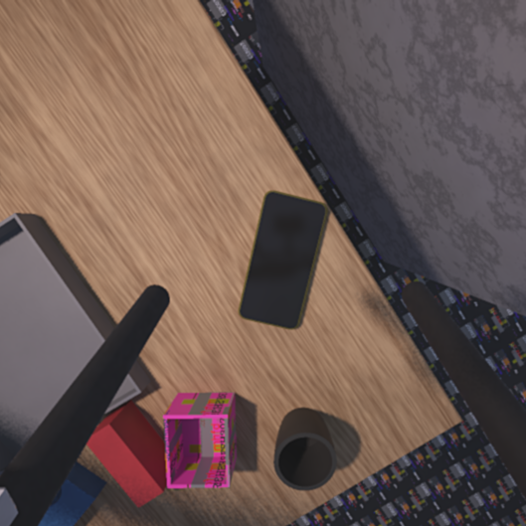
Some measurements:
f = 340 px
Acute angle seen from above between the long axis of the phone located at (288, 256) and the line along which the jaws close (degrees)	76°
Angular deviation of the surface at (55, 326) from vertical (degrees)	90°
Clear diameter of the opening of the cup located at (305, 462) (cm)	5.5 cm
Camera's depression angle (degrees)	82°
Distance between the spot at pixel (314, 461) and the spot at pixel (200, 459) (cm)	13.4 cm
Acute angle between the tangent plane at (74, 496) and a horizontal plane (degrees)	0°
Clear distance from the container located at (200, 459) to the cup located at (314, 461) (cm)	4.7 cm
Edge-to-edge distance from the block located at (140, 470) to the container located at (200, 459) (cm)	0.5 cm
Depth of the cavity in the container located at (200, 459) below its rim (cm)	4.3 cm
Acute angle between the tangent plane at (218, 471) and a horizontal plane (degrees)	90°
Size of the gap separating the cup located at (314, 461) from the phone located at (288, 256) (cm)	9.4 cm
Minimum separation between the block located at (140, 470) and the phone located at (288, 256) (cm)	16.4 cm
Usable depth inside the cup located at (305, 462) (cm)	5.4 cm
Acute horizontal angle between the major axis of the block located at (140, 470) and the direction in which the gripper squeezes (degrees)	57°
